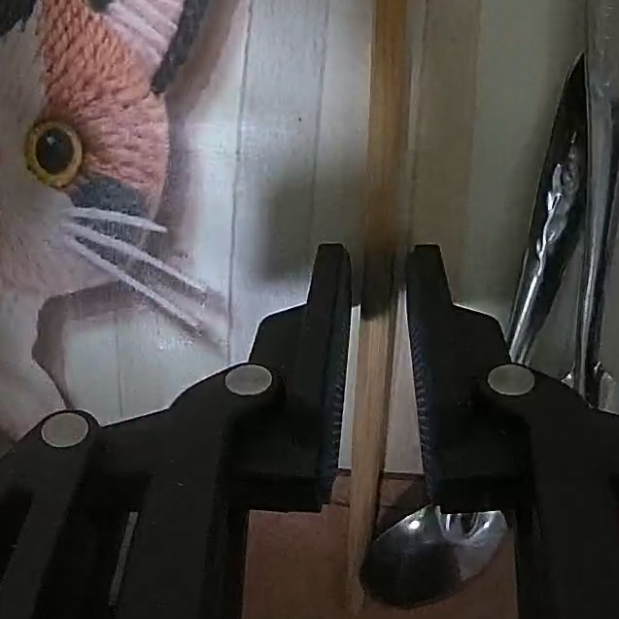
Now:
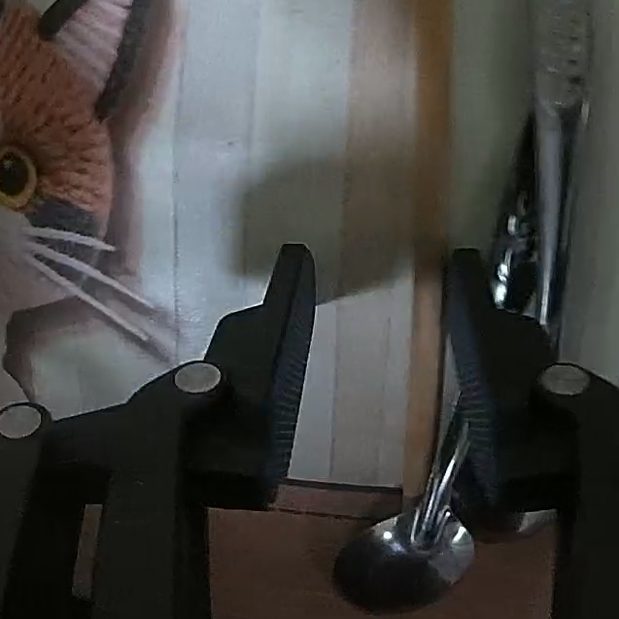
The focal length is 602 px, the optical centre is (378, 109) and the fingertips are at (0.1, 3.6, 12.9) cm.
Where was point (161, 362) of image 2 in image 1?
[211, 351]
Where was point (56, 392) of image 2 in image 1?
[91, 383]
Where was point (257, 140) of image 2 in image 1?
[325, 118]
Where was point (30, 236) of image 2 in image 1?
[71, 217]
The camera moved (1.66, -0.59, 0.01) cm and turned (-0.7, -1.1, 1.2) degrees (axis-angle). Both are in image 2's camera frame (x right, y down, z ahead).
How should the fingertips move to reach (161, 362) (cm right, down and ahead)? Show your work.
Match in image 1: (211, 351)
Lens distortion: too large to triangulate
Depth by eye ≈ 12.8 cm
Right of the camera ≈ -5.2 cm
Down from the camera ≈ 6.0 cm
From the fingertips = (right, down, depth) − fingertips = (-5.2, 6.0, 12.8) − (0.1, 3.6, 12.9) = (-5.3, 2.4, -0.1) cm
Between the fingers? no
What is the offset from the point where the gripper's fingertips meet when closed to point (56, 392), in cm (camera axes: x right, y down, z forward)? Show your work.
Match in image 1: (91, 383)
Lens distortion: too large to triangulate
Depth by eye ≈ 12.8 cm
Right of the camera ≈ -8.4 cm
Down from the camera ≈ 7.4 cm
From the fingertips = (right, down, depth) − fingertips = (-8.4, 7.4, 12.8) − (0.1, 3.6, 12.9) = (-8.5, 3.8, -0.1) cm
Between the fingers? no
